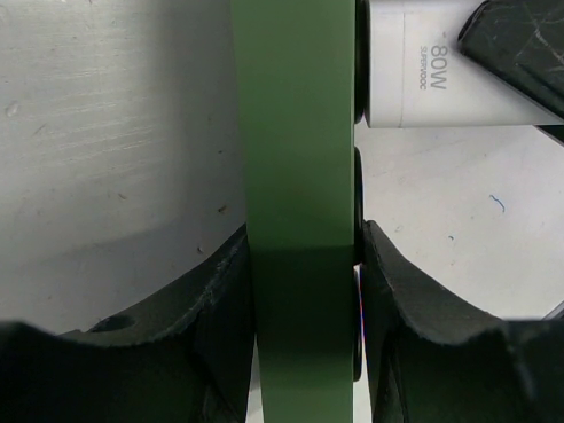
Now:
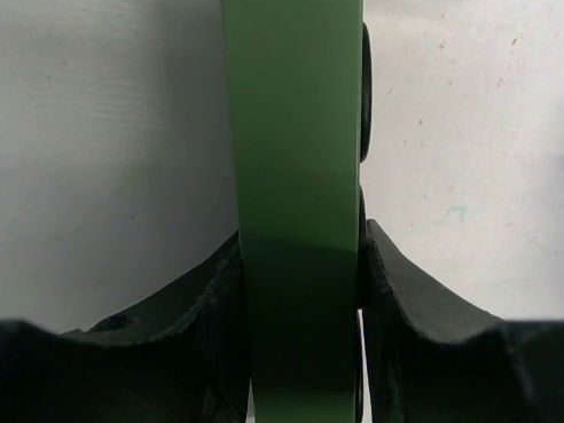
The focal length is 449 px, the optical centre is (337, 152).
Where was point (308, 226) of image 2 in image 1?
moved
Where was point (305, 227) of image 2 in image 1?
moved
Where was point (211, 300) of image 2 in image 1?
on the gripper
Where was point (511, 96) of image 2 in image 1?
out of view
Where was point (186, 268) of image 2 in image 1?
on the gripper
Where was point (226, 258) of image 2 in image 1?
on the gripper
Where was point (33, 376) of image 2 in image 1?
on the gripper
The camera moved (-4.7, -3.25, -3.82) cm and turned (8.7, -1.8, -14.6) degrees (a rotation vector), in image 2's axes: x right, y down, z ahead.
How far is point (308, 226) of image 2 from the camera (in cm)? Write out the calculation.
Same point in image 1: it moved, so can't triangulate
Estimated depth ≈ 10.3 cm
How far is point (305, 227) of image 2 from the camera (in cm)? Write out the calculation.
Same point in image 1: it moved, so can't triangulate
Estimated depth ≈ 10.3 cm
